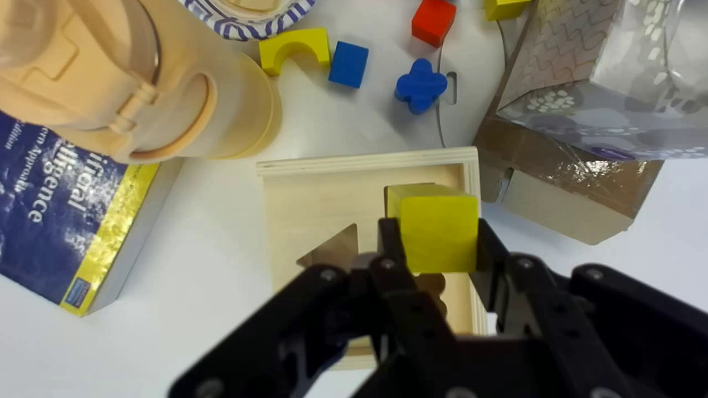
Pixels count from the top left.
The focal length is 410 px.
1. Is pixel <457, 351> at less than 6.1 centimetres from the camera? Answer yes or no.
No
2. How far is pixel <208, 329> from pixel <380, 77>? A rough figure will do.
30 centimetres
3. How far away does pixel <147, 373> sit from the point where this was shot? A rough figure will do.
41 centimetres
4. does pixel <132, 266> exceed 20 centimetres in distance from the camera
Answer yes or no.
Yes
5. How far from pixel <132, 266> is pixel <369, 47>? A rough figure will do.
31 centimetres
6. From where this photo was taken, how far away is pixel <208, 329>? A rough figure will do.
40 centimetres
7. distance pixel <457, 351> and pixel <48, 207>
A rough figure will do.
39 centimetres
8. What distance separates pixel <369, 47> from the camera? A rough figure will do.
38 centimetres
